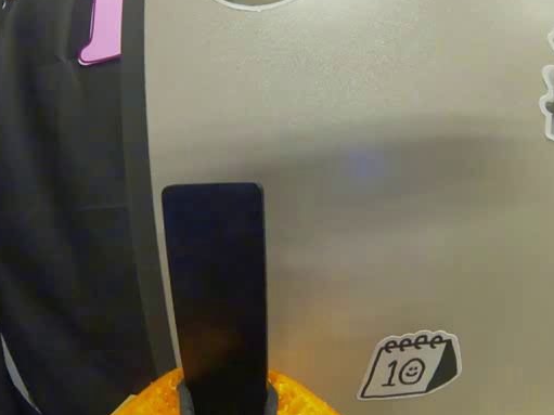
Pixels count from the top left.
Q: The surface at 317,409 is how far from the camera?
A. 20.2 centimetres
B. 9.2 centimetres
C. 4.2 centimetres
A: B
Q: Report the depth value at the door handle at pixel 215,308.
A. 9.0 centimetres
B. 14.9 centimetres
A: A
Q: Need depth of the surface at 469,241 from the camera.
A. 3.9 centimetres
B. 11.6 centimetres
C. 19.9 centimetres
D. 6.8 centimetres
A: B
Q: distance from camera to the surface at 425,199?
A. 21.0 centimetres
B. 6.3 centimetres
C. 11.6 centimetres
D. 3.5 centimetres
A: C
Q: What's the range from the camera to the surface at 257,169?
A. 44.6 centimetres
B. 11.9 centimetres
C. 18.5 centimetres
D. 28.8 centimetres
A: B
Q: Relative to the camera, is the surface at 314,271 nearer than the surface at 189,332?
A. Yes
B. No
A: B
